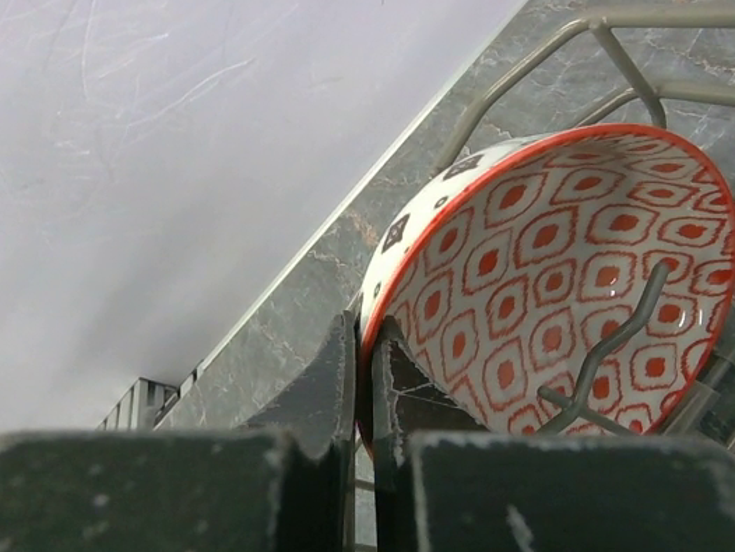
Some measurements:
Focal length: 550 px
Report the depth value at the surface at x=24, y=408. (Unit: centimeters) Around 56.5 cm
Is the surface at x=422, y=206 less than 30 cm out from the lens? Yep
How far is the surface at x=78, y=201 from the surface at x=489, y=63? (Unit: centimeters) Around 33.1 cm
